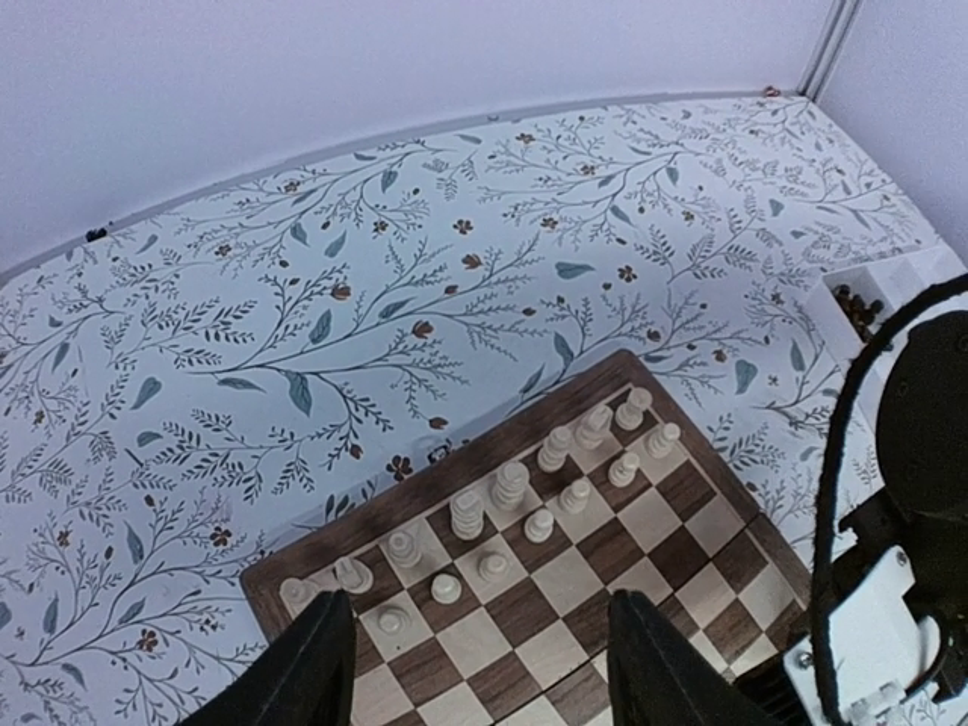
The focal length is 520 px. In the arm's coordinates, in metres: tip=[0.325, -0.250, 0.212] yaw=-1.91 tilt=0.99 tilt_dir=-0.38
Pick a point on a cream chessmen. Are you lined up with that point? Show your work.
Cream chessmen: at (495, 560)
Going straight down, the gripper lands at: (465, 630)
Error right in the image: about 0.015 m
Error up in the image: about 0.036 m
Image right, in the arm's axes = (cos(yaw), sin(yaw)) = (cos(-1.91), sin(-1.91)) = (-0.333, -0.943)
Image up, in the arm's axes = (-sin(yaw), cos(yaw)) = (0.943, -0.333)
Move = error right * image right + error up * image up = 0.015 * (-0.333, -0.943) + 0.036 * (0.943, -0.333) = (0.029, -0.026) m
Target = tip + move = (0.325, -0.250) + (0.029, -0.026) = (0.354, -0.276) m
Distance to move = sqrt(0.029^2 + (-0.026)^2) = 0.039 m
Lined up (within 0.02 m)? 0.039 >= 0.02, so no
